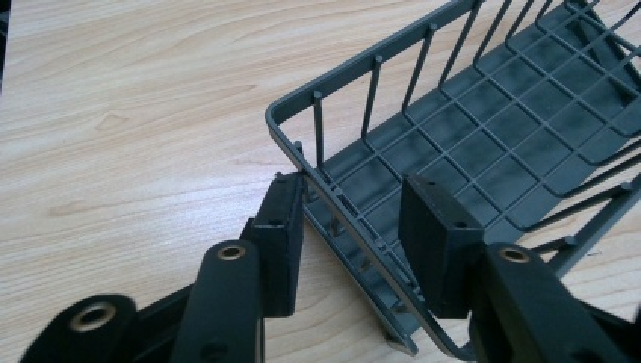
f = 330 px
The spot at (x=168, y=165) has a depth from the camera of 21.3 cm.
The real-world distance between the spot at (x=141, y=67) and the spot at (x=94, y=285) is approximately 15.7 cm.
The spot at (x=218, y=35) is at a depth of 25.7 cm.
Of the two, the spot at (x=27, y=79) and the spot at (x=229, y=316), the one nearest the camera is the spot at (x=229, y=316).
